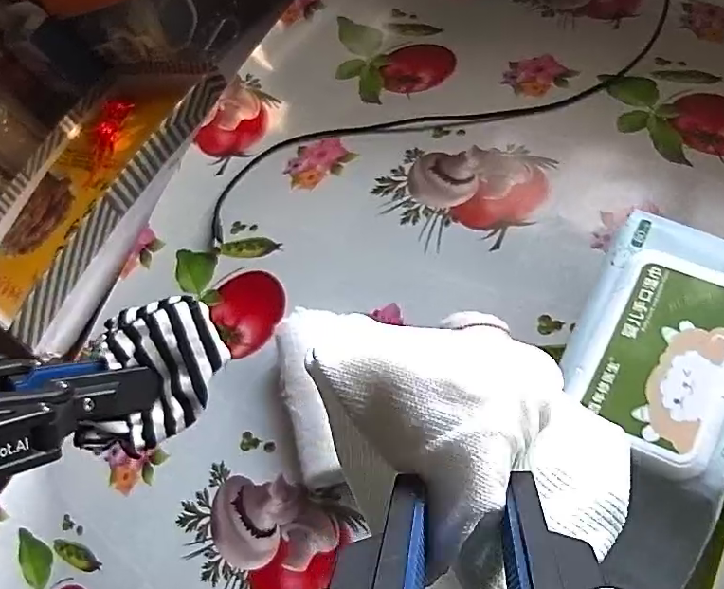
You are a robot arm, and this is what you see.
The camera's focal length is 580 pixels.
1. For this image, determine the depth of pixel (31,128). In inches, please. No need to be exact.
It's 26 in away.
2. Would pixel (269,106) be more than 24 in from the camera in this shot?
nope
3. What's the camera's distance to pixel (349,354) in inches? No need to be exact.
About 5 in from the camera.
4. What's the distance to pixel (226,413) from the camera position in inches? No need to be exact.
Pixel (226,413) sits about 14 in away.
